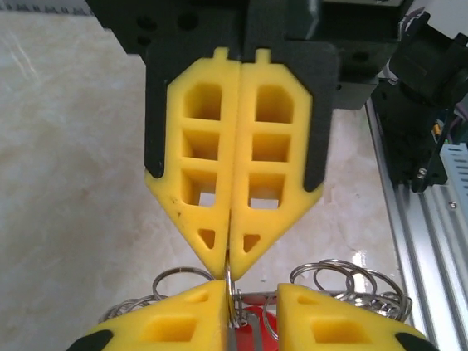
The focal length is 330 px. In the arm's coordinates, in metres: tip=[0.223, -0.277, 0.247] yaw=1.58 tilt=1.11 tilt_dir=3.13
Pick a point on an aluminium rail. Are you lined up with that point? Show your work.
Aluminium rail: at (460, 227)
Spot straight below the gripper: below the image
Gap right in the image ≈ 0.248 m
Gap up in the image ≈ 0.156 m
Image right, in the arm's axes = (cos(yaw), sin(yaw)) = (cos(1.58), sin(1.58)) = (-0.009, 1.000)
Image up, in the arm's axes = (-sin(yaw), cos(yaw)) = (-1.000, -0.009)
Move = gap right · image right + gap up · image up = 0.248 · (-0.009, 1.000) + 0.156 · (-1.000, -0.009) = (-0.158, 0.247) m
Target = tip + move = (0.223, -0.277) + (-0.158, 0.247) = (0.065, -0.030) m
Distance to move = √((-0.158)² + 0.247²) = 0.293 m
Lined up (within 0.02 m)? 0.293 ≥ 0.02, so no
